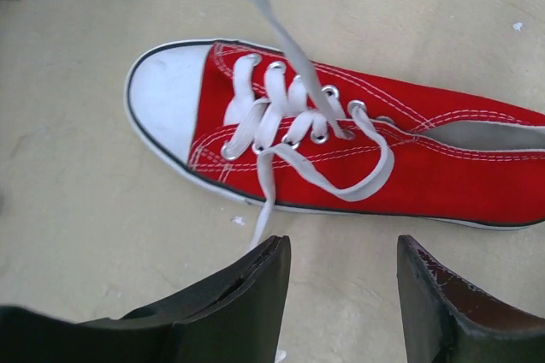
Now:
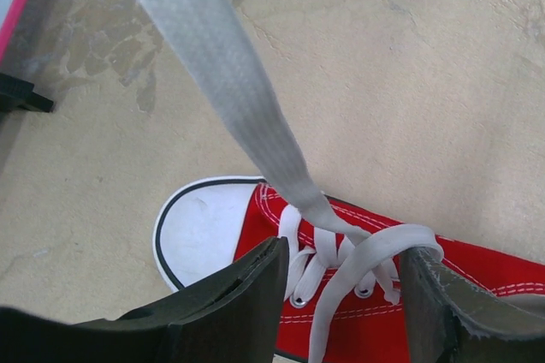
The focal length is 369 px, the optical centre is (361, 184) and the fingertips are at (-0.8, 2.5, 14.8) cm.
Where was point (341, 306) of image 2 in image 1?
[300, 152]
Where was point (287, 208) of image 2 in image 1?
[238, 61]
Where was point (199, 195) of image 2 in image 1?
[159, 57]
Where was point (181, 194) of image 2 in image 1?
[144, 58]
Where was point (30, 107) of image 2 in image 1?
out of view
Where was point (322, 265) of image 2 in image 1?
[277, 113]
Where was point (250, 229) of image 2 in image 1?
[209, 84]
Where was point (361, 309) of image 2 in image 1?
[319, 154]
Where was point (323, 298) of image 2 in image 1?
[283, 146]
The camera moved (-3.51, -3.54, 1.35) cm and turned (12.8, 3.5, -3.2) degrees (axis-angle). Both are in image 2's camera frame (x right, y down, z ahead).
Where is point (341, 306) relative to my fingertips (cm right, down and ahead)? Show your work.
Match in image 1: (300, 152)
Lens distortion: small
Without the rotation = (300, 152) rotated by (-12.8, -3.5, 3.2) degrees = (276, 231)
Shift in y = 231 − 306 = -75 px
Pixels from centre = 231 − 184 = 47 px
Depth = (focal length × move down − pixels from centre × move ahead) / shift = (369 × (-3.54) − 47 × 1.35) / (-75) = (-1306.26 − 63.45) / (-75) = -1369.71 / (-75) = 18.3 cm
Right of the camera = (x − centre x) × depth / focal length = (341 − 361) × 18.3 / 369 = -1.0 cm
Down from the camera = (y − centre y) × depth / focal length = (306 − 184) × 18.3 / 369 = 6.1 cm
Offset = (right, down, depth) − fingertips = (-1.0, 6.1, 18.3) − (-0.8, 2.5, 14.8) = (-0.2, 3.6, 3.5) cm
Is that point where the fingertips would close? no
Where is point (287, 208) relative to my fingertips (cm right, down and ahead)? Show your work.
Match in image 1: (238, 61)
Lens distortion: small
Without the rotation = (238, 61) rotated by (-12.8, -3.5, 3.2) degrees = (224, 139)
Shift in y = 139 − 208 = -69 px
Pixels from centre = 139 − 184 = -45 px
Depth = (focal length × move down − pixels from centre × move ahead) / shift = (369 × (-3.54) − (-45) × 1.35) / (-69) = (-1306.26 − (-60.75)) / (-69) = -1245.51 / (-69) = 18.1 cm
Right of the camera = (x − centre x) × depth / focal length = (287 − 361) × 18.1 / 369 = -3.6 cm
Down from the camera = (y − centre y) × depth / focal length = (208 − 184) × 18.1 / 369 = 1.2 cm
Offset = (right, down, depth) − fingertips = (-3.6, 1.2, 18.1) − (-0.8, 2.5, 14.8) = (-2.8, -1.3, 3.3) cm
Is that point where the fingertips would close? no
